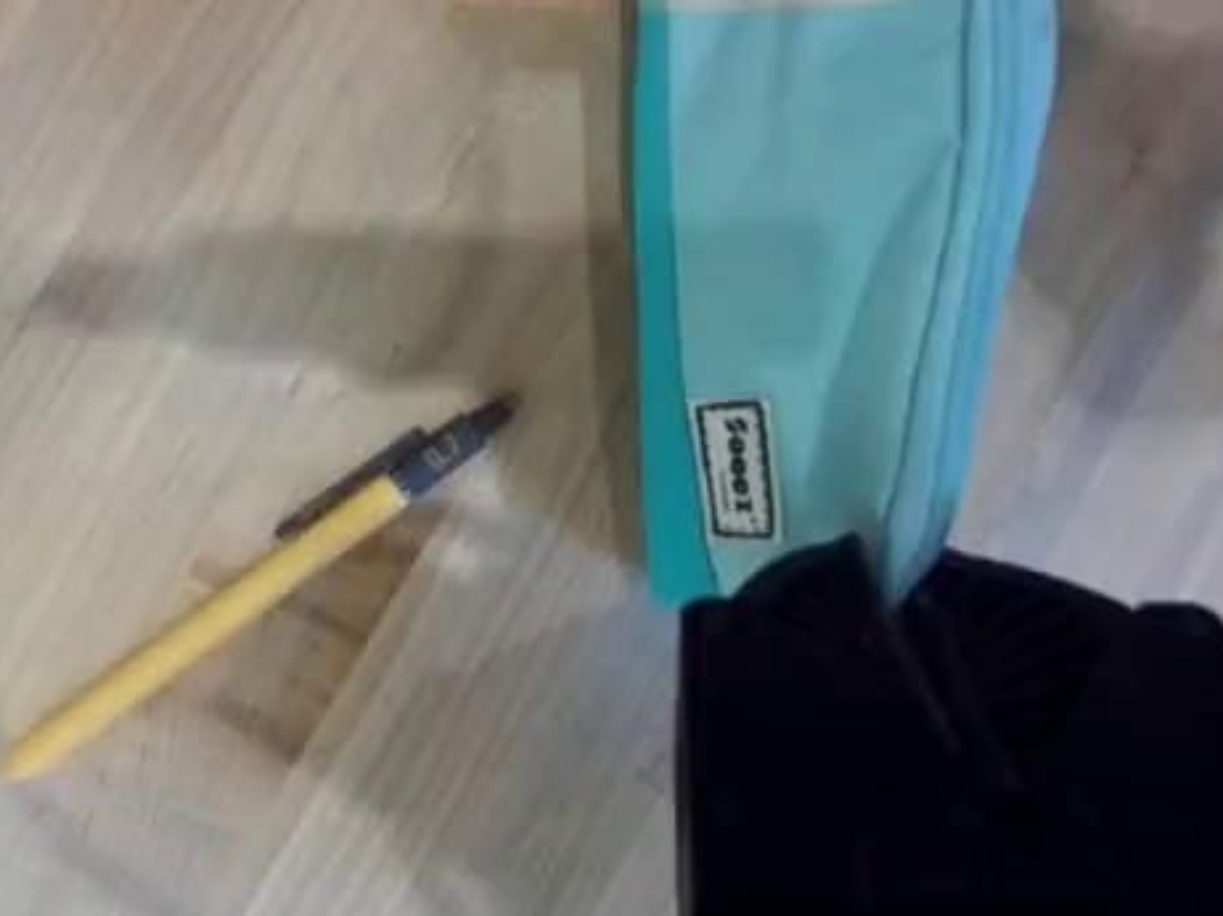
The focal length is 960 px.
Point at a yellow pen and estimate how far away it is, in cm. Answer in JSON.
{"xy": [242, 607], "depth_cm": 23.3}
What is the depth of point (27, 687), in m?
0.231
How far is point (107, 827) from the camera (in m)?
0.237
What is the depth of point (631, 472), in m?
0.260
